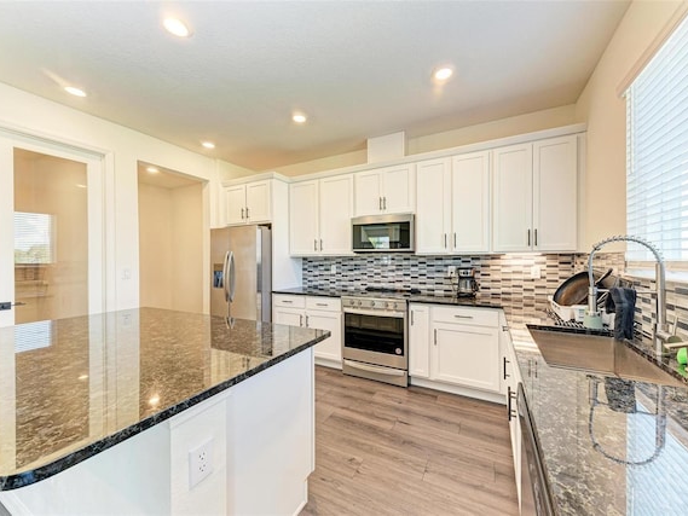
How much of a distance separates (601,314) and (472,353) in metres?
1.14

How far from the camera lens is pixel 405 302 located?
2.82m

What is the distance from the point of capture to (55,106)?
267 cm

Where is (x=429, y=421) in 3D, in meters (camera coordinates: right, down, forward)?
(0.67, 1.26, 2.23)

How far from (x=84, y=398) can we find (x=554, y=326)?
6.79 feet

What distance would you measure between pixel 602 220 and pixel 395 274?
1981 mm

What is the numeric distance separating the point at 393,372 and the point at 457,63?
2.66 meters

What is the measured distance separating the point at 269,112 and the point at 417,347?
2672 mm

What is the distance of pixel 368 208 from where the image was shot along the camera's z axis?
10.8ft

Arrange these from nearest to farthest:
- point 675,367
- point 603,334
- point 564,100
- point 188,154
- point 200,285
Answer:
point 675,367 → point 603,334 → point 564,100 → point 188,154 → point 200,285

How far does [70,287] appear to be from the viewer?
2.83m

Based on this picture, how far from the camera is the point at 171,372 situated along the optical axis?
3.16 ft

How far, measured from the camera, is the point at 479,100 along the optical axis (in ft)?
8.39

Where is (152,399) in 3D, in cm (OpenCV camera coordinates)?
(-50, 37, 77)

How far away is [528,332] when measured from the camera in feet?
5.33

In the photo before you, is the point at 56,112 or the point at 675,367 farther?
the point at 56,112

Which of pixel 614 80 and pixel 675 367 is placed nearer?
pixel 675 367

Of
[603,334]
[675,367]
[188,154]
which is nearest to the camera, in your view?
[675,367]

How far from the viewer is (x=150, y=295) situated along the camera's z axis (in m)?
5.09

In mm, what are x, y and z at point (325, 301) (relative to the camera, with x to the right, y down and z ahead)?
(-197, 491, 3292)

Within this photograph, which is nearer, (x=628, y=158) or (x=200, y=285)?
(x=628, y=158)

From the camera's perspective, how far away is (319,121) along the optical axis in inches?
117

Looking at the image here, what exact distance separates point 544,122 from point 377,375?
2.98 meters
